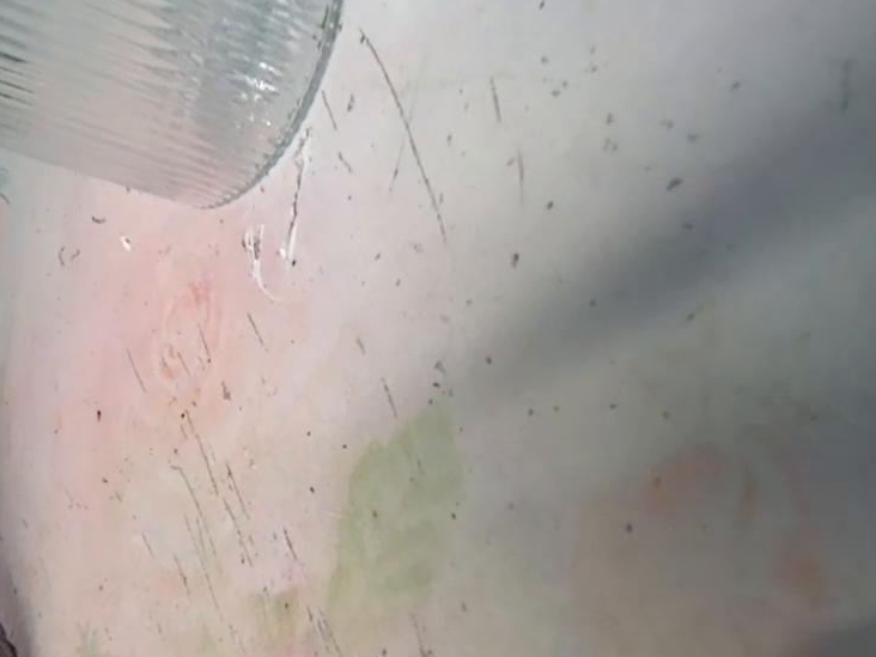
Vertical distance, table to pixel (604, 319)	0.000 m
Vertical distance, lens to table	0.113 m
